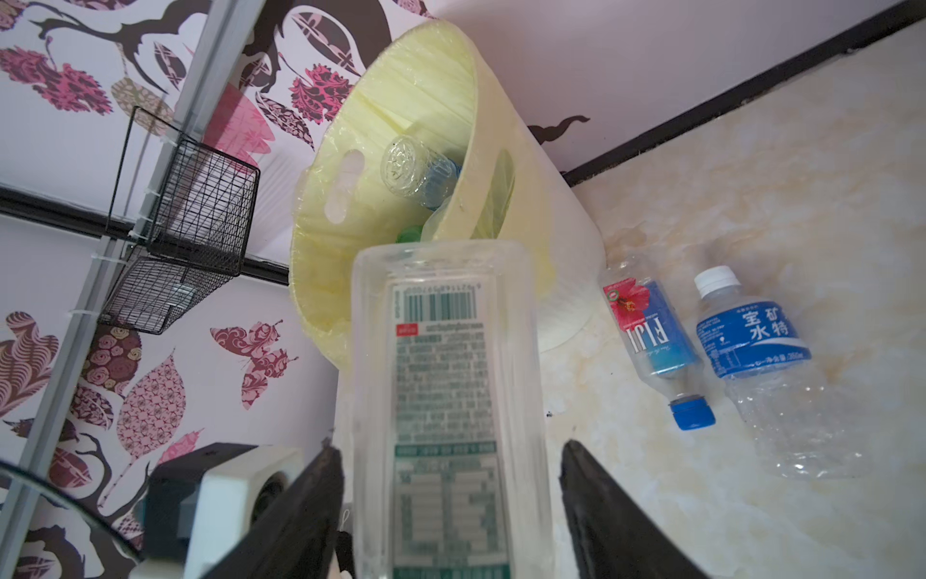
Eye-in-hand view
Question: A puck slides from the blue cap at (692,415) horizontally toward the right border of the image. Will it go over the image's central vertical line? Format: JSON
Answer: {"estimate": "no"}

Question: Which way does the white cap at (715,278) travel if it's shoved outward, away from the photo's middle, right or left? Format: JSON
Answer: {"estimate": "right"}

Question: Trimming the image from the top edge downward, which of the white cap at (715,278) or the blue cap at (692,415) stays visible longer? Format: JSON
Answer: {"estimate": "the blue cap"}

